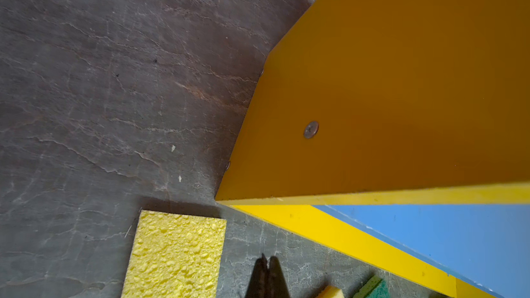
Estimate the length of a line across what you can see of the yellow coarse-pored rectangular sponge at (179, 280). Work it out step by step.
Actual span ≈ 7.4 cm
Endpoints: (126, 273), (216, 286)
Span in pixels = √((216 − 126)² + (286 − 273)²) = 91 px
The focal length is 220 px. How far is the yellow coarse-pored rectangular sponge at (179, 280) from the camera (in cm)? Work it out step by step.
Depth = focal length × actual span / span in pixels = 220 × 7.4 / 91 = 17.9 cm
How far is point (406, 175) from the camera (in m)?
0.070
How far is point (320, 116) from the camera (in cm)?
12.8
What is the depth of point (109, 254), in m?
0.175
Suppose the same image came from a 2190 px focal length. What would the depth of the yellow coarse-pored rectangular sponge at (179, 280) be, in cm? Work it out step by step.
Depth = focal length × actual span / span in pixels = 2190 × 7.4 / 91 = 178.1 cm
